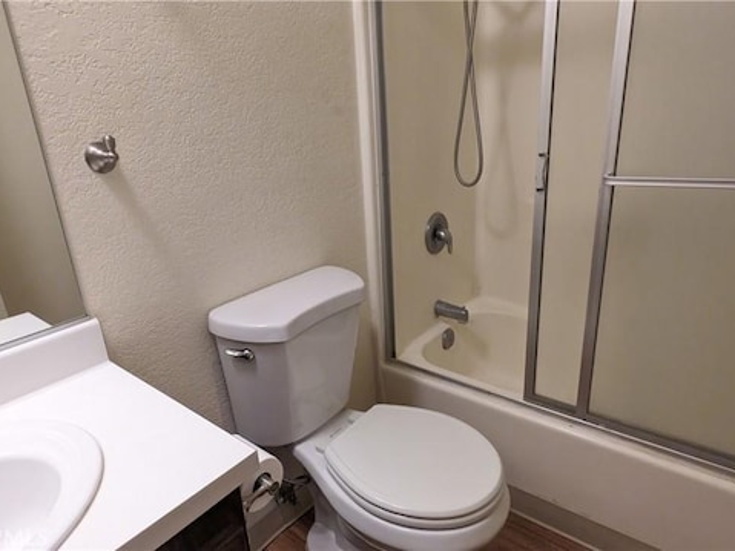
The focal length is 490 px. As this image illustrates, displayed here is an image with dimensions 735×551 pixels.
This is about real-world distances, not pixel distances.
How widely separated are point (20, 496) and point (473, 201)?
6.21 feet

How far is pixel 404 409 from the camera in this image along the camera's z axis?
53.7 inches

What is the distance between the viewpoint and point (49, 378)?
0.91 meters

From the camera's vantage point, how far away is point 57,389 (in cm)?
89

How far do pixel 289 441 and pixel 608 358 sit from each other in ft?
2.96

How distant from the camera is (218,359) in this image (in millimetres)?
1264

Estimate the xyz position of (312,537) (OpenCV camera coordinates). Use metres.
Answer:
(-0.16, 0.77, 1.43)

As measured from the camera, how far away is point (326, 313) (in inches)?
49.8

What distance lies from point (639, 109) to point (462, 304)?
3.65 feet

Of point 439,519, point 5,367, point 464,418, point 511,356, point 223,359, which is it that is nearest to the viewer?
point 5,367

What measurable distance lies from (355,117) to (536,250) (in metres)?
0.67

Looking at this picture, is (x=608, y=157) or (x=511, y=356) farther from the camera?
(x=511, y=356)

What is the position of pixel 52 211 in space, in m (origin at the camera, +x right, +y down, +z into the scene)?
(-0.61, -0.13, 0.91)

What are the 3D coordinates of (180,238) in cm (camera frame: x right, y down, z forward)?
(-44, -9, 111)

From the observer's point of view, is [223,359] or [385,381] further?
[385,381]

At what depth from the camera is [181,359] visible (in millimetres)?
1174

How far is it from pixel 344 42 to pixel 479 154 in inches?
32.4

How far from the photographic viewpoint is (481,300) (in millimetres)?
2247

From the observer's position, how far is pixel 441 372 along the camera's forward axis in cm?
171

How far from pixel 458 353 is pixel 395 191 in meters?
0.74

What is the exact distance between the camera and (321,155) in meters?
1.44

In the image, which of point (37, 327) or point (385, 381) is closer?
point (37, 327)

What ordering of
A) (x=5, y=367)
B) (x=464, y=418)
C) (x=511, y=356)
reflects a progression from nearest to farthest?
(x=5, y=367)
(x=464, y=418)
(x=511, y=356)
